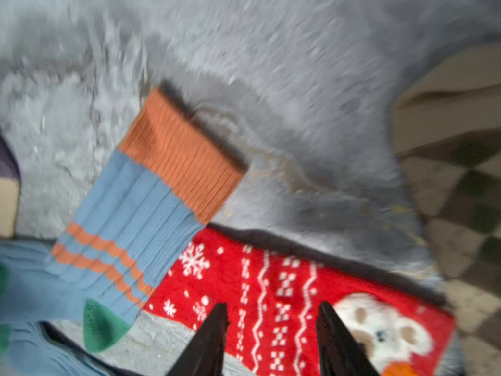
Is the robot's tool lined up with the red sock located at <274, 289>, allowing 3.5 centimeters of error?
Yep

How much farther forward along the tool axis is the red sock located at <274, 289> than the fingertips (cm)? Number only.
2.9

